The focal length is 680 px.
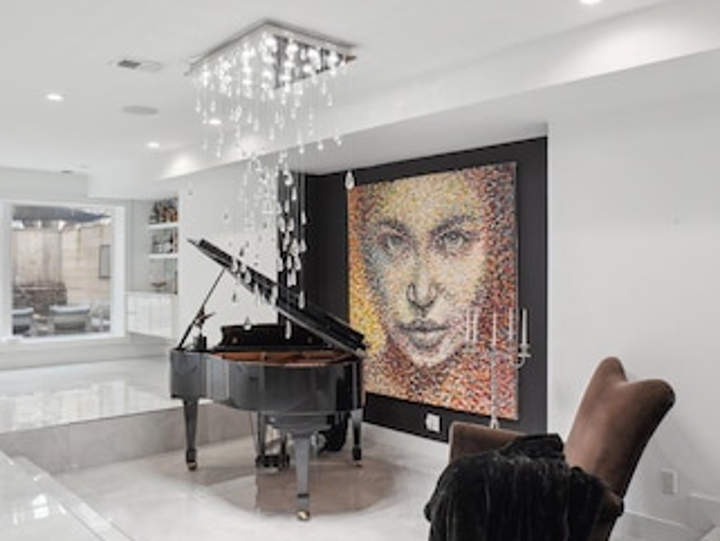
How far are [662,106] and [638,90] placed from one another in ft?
0.95

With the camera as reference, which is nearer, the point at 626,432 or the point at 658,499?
the point at 626,432

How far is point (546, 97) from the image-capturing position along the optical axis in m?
3.96

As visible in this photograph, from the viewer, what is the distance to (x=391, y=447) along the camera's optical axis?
6.02m

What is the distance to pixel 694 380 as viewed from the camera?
3760mm

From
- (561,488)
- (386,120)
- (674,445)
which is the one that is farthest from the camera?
(386,120)

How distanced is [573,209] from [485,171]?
3.46 ft

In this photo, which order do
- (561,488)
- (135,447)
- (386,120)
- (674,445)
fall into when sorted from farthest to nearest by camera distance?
(135,447) → (386,120) → (674,445) → (561,488)

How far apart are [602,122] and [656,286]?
109 cm

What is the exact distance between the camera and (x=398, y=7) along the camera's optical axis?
135 inches

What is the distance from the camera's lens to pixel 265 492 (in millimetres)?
5041

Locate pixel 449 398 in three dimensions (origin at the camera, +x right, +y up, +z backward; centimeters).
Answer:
(75, -105, -552)

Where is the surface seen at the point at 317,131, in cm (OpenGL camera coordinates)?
(-32, 111, -552)

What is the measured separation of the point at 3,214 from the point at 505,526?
8.50 m

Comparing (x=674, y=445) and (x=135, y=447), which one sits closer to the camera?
(x=674, y=445)

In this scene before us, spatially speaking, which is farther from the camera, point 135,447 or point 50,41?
point 135,447

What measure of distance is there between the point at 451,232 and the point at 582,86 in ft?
6.56

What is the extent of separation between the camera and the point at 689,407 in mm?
3779

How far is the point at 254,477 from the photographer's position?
213 inches

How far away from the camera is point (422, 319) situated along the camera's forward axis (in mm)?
5759

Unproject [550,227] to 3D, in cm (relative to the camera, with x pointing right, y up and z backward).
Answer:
(129, 28, -450)

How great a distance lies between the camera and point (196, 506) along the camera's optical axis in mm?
4785

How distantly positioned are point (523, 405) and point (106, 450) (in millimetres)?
3476
